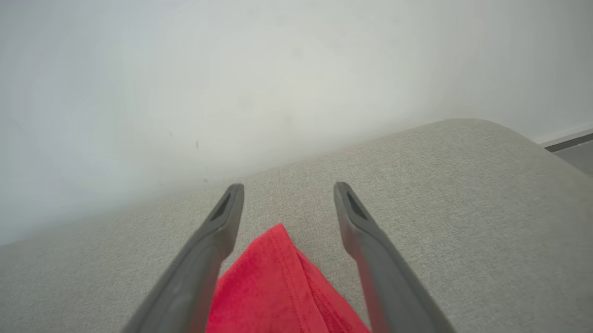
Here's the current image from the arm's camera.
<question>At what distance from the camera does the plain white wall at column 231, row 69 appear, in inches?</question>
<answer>14.3</answer>
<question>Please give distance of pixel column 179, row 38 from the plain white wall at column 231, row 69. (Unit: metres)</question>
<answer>0.083</answer>
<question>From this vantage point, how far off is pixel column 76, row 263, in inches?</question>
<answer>10.5</answer>
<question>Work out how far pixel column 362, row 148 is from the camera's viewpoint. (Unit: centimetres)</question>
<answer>33.2</answer>
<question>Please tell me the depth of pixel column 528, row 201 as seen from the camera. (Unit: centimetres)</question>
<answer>21.4</answer>
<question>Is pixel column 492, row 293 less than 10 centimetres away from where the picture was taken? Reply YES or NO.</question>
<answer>NO</answer>
